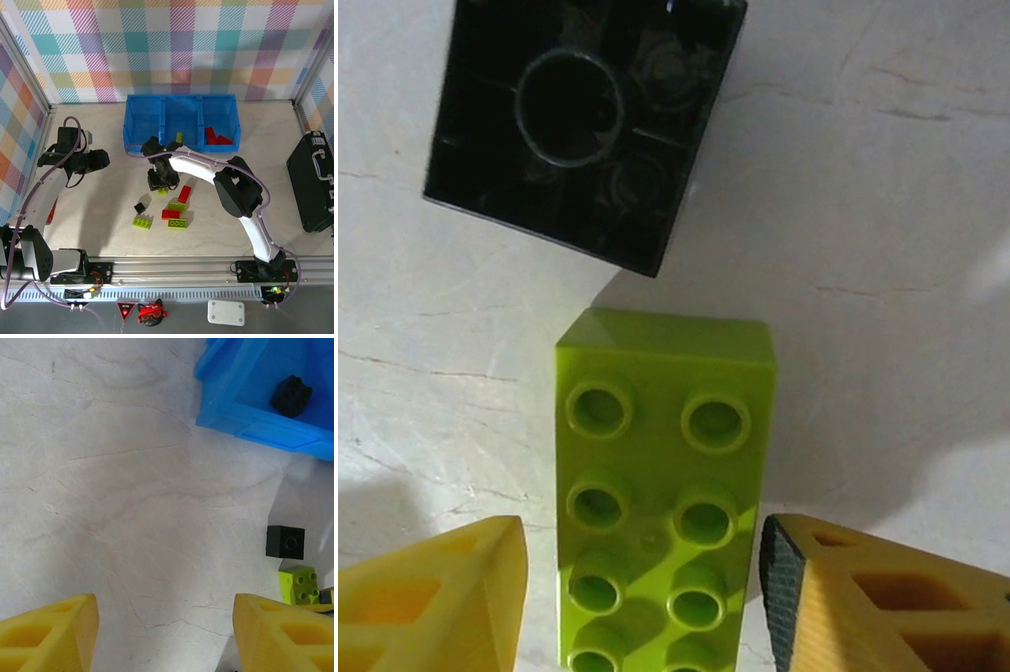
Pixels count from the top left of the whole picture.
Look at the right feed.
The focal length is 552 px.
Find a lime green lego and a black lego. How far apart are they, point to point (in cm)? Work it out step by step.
Lime green lego: pixel (663, 490), depth: about 8.2 cm
Black lego: pixel (579, 133), depth: about 6.5 cm
Offset across the image: about 4.8 cm
Depth offset = 8.2 - 6.5 = 1.7 cm
Straight-line distance = sqrt(offset across the image^2 + depth offset^2) = sqrt(4.8^2 + 1.7^2) = 5.1 cm
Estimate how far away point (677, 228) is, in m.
0.09
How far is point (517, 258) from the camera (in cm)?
9.5
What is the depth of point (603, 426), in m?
0.08
